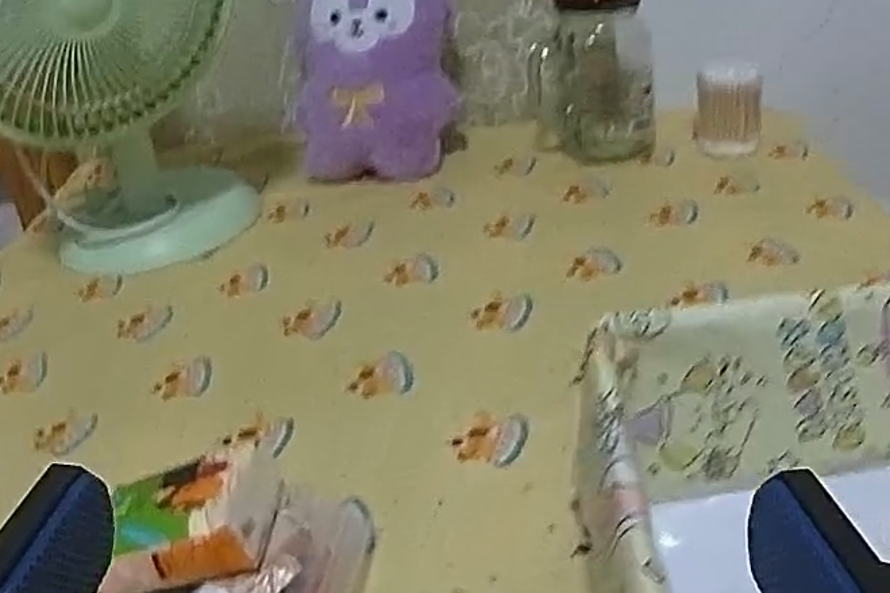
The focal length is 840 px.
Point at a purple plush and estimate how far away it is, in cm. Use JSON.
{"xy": [380, 100], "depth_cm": 67.2}
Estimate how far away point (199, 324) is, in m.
0.523
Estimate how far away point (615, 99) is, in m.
0.661
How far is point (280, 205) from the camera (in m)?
0.683
